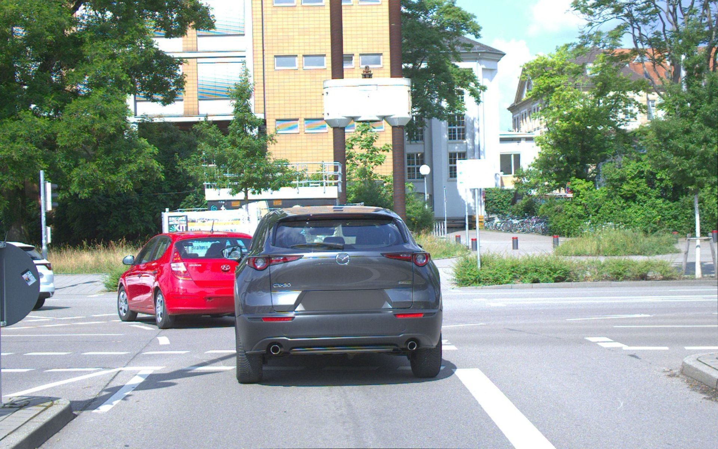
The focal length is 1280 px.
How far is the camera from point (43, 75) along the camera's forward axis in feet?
154

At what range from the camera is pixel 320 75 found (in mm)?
73296

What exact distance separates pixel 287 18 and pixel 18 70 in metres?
28.0

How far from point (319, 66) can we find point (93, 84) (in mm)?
27408

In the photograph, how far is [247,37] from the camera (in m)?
73.4

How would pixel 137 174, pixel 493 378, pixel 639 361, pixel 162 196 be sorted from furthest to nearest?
pixel 162 196
pixel 137 174
pixel 639 361
pixel 493 378

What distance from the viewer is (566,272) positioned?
3336 centimetres

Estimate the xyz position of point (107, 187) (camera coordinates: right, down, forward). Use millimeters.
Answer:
(-9141, -1193, 47094)

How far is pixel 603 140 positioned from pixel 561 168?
3.75 metres

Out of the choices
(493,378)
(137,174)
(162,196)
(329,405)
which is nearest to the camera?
(329,405)

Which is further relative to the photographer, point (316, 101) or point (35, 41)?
point (316, 101)

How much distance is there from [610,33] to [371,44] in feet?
50.0

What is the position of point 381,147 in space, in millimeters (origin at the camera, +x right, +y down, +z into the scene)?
(1200, -3505, 62080)

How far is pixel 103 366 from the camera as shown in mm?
12975

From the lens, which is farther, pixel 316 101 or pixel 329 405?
pixel 316 101

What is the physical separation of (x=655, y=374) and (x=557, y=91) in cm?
6262

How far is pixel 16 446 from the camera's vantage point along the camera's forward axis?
7.72 metres

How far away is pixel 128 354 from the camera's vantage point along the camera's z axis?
1433 centimetres

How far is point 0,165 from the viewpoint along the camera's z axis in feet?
147

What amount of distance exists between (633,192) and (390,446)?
5923cm

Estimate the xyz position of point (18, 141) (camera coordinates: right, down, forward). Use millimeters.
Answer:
(-11750, -2721, 44504)

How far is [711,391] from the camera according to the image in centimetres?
1035

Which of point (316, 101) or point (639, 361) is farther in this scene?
point (316, 101)
